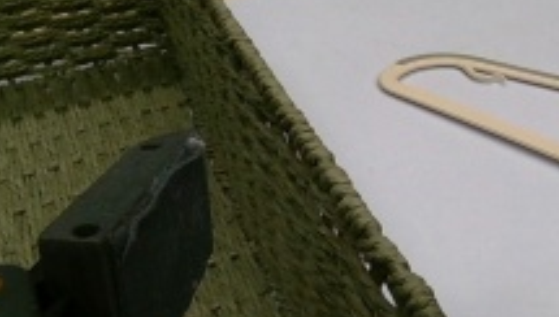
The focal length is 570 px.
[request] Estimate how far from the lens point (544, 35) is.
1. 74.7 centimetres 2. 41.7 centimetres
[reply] 2
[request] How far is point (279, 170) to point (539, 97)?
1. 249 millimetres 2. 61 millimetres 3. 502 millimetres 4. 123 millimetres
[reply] 1
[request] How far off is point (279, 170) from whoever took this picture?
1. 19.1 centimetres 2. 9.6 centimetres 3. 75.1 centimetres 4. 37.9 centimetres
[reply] 1
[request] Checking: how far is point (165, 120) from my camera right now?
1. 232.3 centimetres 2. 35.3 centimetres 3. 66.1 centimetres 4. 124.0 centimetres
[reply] 2
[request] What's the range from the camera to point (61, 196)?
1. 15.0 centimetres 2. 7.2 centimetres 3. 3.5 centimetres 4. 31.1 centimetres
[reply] 4
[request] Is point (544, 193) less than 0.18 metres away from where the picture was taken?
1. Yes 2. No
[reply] 2
